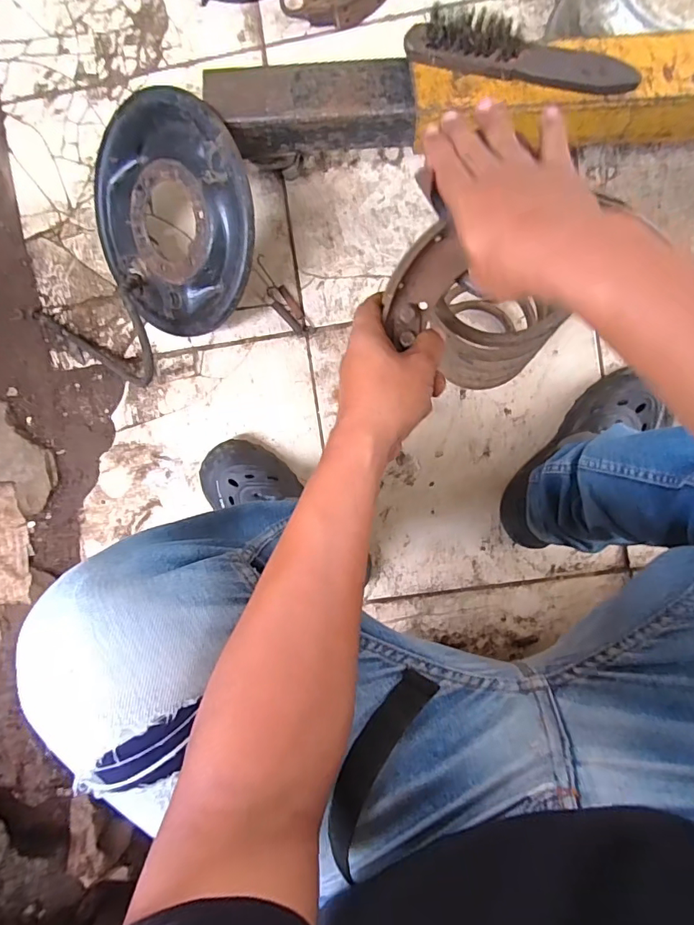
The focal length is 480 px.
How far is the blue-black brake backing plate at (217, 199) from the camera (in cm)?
60.6
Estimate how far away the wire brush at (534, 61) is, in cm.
47.7
